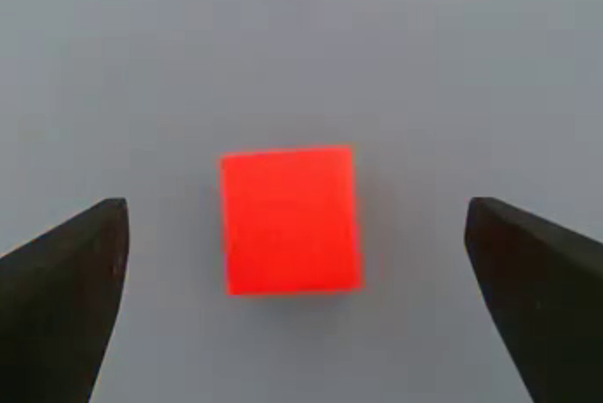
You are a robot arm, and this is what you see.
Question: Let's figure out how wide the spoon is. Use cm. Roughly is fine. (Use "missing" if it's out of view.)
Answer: missing

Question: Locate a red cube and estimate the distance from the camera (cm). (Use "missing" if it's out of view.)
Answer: (288, 218), 13 cm

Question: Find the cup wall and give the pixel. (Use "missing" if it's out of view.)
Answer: missing

